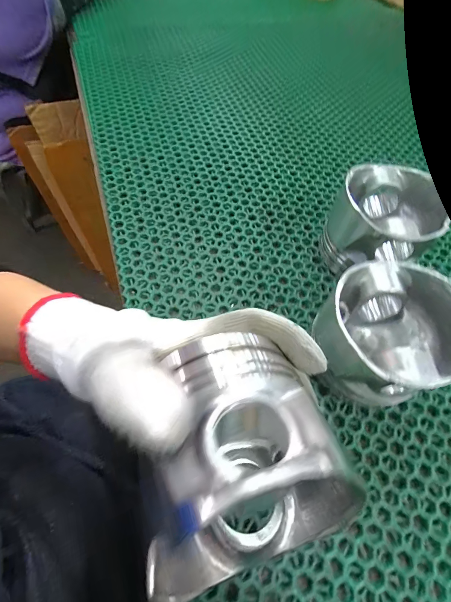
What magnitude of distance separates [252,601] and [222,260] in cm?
24.0

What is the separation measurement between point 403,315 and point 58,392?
386mm

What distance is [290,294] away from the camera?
10.70 inches

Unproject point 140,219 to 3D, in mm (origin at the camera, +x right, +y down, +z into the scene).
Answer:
(-88, -87, 309)

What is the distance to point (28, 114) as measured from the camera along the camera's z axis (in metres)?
0.587

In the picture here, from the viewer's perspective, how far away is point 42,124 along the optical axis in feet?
1.980

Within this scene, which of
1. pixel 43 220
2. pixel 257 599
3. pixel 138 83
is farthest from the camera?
pixel 43 220

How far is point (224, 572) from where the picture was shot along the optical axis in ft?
0.464

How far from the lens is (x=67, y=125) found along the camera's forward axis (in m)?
0.618

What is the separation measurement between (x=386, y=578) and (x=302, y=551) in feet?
0.165

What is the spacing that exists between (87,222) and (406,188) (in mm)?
869

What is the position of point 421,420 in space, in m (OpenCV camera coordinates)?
(0.148, 0.089, 0.223)

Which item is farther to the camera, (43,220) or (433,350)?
(43,220)

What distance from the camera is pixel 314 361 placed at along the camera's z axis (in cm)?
15.5

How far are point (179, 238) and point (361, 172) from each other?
7.14 inches

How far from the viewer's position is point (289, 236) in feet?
0.996

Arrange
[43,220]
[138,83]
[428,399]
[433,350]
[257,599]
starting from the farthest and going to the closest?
[43,220], [138,83], [428,399], [433,350], [257,599]

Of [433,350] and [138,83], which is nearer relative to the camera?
[433,350]

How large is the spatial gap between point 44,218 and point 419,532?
1239 millimetres

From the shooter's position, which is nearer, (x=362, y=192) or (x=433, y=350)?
(x=433, y=350)

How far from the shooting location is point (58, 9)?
483 millimetres

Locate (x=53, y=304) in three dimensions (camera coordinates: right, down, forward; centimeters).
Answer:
(-10.5, 0.1, 18.6)

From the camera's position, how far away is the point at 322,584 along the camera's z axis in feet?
0.598
